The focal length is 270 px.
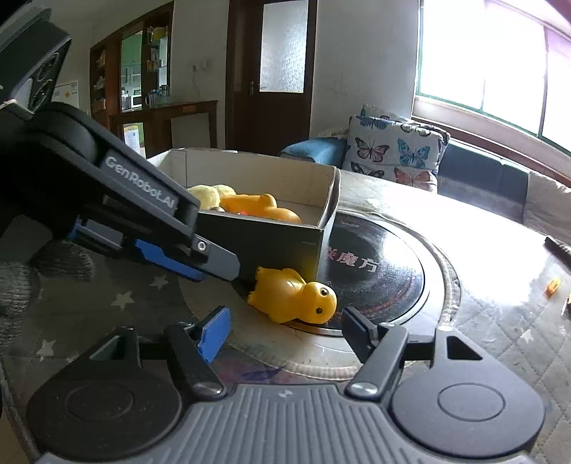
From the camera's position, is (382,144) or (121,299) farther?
(382,144)

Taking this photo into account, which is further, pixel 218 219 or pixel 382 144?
pixel 382 144

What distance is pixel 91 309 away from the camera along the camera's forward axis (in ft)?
0.654

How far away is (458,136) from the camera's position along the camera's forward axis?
169.0 cm

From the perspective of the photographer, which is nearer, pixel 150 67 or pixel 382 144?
pixel 382 144

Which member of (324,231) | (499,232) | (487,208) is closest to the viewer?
(324,231)

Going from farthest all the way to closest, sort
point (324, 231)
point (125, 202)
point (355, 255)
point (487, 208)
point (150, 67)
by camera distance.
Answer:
point (150, 67) → point (487, 208) → point (355, 255) → point (324, 231) → point (125, 202)

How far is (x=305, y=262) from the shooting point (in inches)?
8.81

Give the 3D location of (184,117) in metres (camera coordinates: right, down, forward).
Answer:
(-1.061, -1.364, 2.423)

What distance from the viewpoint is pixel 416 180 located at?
138.5 centimetres

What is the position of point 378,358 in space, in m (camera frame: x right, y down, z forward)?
(0.027, 0.033, 0.070)

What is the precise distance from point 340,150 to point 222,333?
1.651 m

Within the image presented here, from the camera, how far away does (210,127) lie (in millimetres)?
2366

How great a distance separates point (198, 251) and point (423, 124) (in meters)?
1.789

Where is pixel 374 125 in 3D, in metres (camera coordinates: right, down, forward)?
(0.552, -0.753, 1.450)

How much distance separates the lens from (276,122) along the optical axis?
225.8cm

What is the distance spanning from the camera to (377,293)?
0.252 metres

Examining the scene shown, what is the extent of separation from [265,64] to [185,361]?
277.8 cm

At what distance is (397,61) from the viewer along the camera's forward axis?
56.99 inches

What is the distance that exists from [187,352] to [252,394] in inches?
1.12

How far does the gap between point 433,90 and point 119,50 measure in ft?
14.399

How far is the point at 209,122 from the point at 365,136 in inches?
62.48

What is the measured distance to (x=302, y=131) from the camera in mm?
2095
